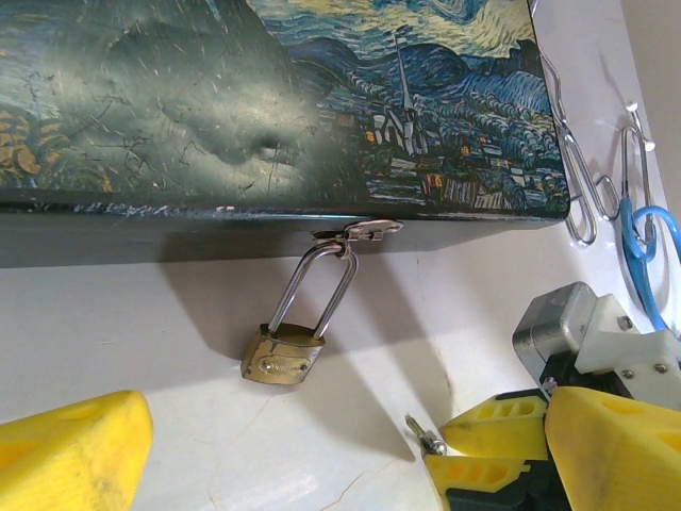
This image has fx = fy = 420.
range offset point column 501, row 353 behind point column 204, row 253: 12.1cm
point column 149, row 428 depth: 9.5cm
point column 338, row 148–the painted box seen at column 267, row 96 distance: 2.6cm
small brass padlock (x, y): column 282, row 357
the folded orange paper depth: not in frame
